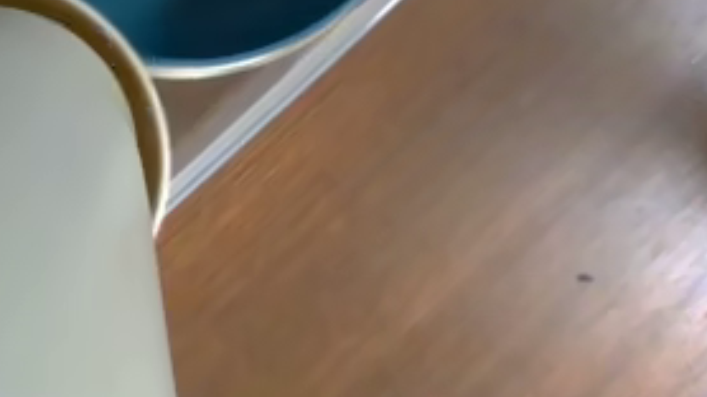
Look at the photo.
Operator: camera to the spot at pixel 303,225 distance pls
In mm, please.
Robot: 374
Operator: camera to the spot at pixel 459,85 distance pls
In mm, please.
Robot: 391
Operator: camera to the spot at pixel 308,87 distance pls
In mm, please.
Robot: 374
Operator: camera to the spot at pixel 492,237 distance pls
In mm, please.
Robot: 395
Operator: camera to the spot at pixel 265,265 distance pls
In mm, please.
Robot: 369
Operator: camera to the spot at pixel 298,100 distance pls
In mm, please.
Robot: 373
